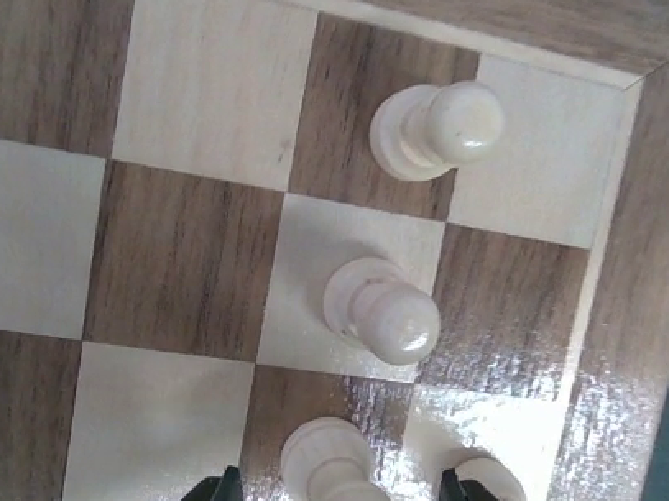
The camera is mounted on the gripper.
please estimate depth for pixel (528,216)
Report lengths in cm.

12.1 cm.

What is the depth value of pixel (595,257) in cm?

12.4 cm.

Can you measure pixel (10,317) to pixel (551,23) in cm?

10.7 cm.

